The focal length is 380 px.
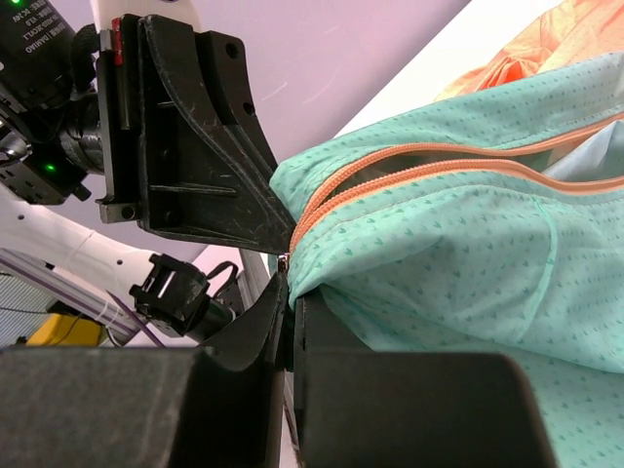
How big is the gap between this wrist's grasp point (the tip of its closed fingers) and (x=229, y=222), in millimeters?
46

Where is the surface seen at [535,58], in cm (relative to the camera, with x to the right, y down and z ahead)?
(24.3, -19.8, 41.1)

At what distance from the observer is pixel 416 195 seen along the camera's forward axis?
0.480ft

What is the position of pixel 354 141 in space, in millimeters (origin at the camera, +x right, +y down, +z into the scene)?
(18, -43, 167)

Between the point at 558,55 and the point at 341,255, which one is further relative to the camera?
the point at 558,55

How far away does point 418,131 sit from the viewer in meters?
0.18

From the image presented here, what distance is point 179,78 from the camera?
17.0 cm

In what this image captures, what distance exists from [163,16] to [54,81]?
0.278 ft

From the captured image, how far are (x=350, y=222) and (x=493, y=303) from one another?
0.247 ft

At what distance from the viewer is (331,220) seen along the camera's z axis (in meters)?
0.13

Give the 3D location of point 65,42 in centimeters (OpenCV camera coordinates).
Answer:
(-14.1, -11.3, 21.6)

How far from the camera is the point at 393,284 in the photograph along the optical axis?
0.14m

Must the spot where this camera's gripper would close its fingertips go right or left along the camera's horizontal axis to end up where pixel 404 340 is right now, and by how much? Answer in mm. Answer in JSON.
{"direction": "right", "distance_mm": 42}

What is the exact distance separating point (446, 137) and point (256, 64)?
24.46 inches

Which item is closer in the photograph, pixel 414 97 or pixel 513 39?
pixel 513 39

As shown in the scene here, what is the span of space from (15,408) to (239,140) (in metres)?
0.16

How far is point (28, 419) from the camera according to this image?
0.102 ft

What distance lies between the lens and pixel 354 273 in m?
0.13

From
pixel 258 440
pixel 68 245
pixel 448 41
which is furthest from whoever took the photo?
pixel 448 41

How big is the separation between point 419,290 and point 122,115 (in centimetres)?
15.5

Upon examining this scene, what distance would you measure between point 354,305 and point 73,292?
77.7 centimetres

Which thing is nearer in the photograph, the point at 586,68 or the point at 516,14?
the point at 586,68

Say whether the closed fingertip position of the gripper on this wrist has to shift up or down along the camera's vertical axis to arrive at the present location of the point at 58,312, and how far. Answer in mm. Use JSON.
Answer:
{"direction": "down", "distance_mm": 153}

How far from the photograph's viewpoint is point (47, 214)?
17.82 inches

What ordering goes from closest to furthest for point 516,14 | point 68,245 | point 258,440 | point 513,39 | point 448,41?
1. point 258,440
2. point 68,245
3. point 513,39
4. point 516,14
5. point 448,41

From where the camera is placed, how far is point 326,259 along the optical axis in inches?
4.75

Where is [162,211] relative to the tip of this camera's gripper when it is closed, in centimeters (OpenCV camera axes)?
(-6.8, -3.1, 3.9)
